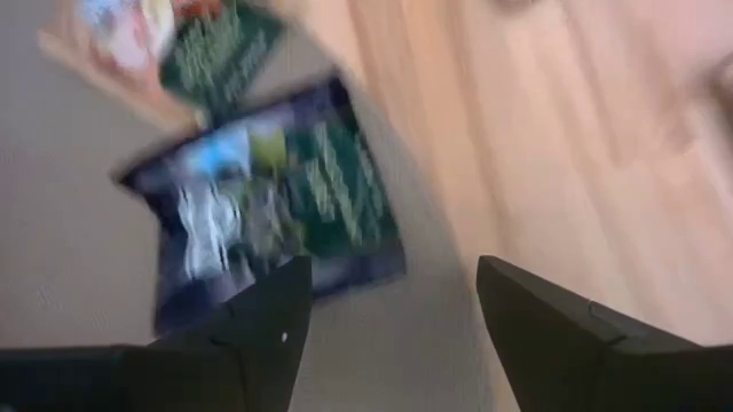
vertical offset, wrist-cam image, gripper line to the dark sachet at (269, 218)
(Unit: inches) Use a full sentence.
Aligning the fingers with the dark sachet at (269, 218), as seen in the wrist camera, takes a vertical move of 0.4 inches up.
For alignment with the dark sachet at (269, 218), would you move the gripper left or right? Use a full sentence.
In the photo, the dark sachet at (269, 218) is found to the left of the gripper.
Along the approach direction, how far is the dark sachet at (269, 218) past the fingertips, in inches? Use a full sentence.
The dark sachet at (269, 218) lies ahead of the gripper tips, along the gripper axis, by 0.5 inches.
